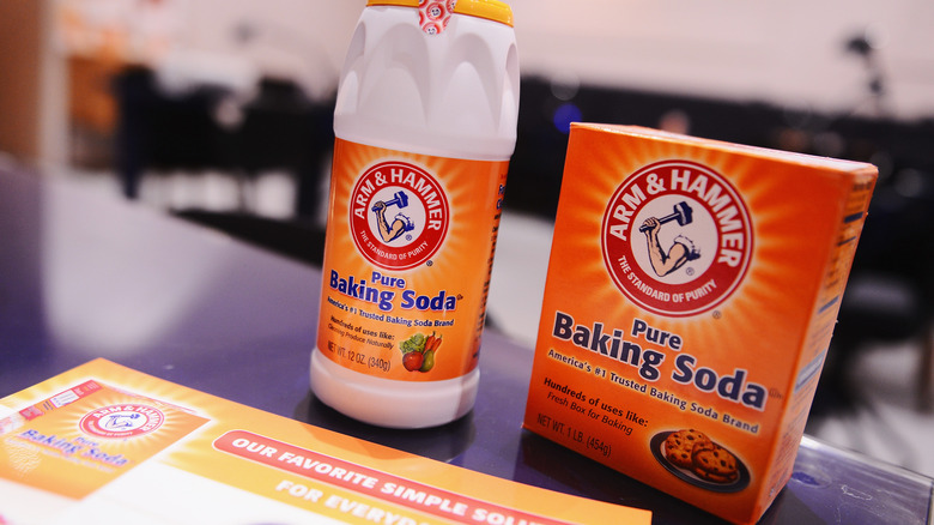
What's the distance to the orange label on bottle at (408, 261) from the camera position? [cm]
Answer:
30.4 cm
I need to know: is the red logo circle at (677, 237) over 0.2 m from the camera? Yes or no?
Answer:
yes
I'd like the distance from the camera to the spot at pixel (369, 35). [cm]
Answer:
30.6 cm
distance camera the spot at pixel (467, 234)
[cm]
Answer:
30.8 cm
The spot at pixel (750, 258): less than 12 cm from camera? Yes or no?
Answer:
no
